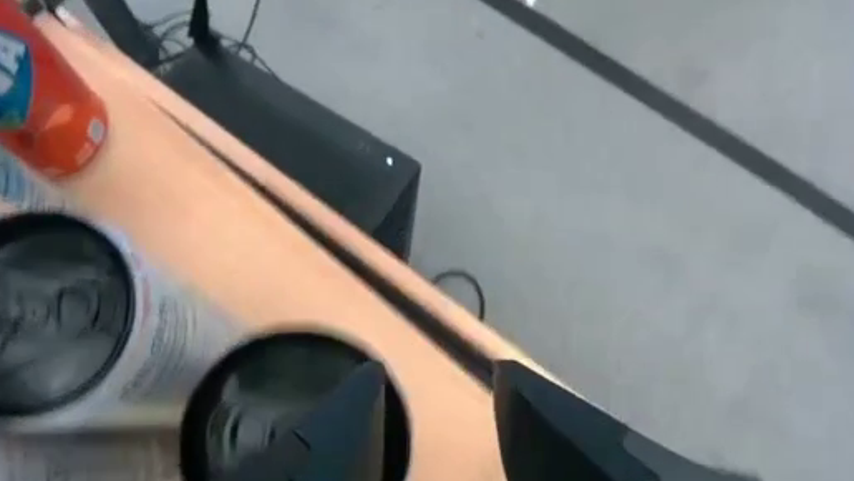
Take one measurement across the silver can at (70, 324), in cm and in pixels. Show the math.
Real span ~ 5.2 cm
Opposite edges: (0, 420), (129, 245)
Span in the image = sqrt((129 - 0)**2 + (420 - 245)**2) = 217 px
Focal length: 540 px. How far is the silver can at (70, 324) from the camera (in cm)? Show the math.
Depth = focal length * real span / span in the image = 540 * 5.2 / 217 = 12.9 cm
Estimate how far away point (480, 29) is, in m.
1.512
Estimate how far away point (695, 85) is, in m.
1.467
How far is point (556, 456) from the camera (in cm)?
8.0
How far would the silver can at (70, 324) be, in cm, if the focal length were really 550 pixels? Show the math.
Depth = focal length * real span / span in the image = 550 * 5.2 / 217 = 13.2 cm
